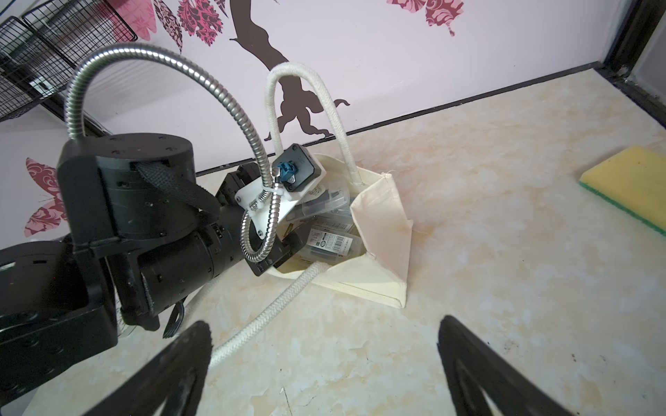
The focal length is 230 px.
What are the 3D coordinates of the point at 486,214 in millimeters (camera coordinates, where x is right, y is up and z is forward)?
(236, -19, 339)

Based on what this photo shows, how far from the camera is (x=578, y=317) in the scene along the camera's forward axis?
0.245 metres

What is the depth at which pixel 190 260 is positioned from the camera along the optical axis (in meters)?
0.195

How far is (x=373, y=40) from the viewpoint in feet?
1.528

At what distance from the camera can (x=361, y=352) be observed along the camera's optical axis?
300 millimetres

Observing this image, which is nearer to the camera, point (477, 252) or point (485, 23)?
point (477, 252)

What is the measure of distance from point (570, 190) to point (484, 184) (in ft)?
0.319

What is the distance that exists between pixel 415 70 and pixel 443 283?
0.403 m

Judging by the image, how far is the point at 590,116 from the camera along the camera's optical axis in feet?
1.186

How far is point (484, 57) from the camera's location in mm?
460

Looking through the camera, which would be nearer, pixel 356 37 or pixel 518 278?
pixel 518 278

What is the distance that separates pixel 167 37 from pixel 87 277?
53.1 centimetres

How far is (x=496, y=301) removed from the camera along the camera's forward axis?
278 mm

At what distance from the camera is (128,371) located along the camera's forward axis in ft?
1.376

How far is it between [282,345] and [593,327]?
359 mm

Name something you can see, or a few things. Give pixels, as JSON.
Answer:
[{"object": "yellow sponge", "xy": [627, 180]}, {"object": "canvas bag", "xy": [381, 230]}]

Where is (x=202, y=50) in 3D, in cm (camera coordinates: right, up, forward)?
(-26.4, 30.1, 50.5)
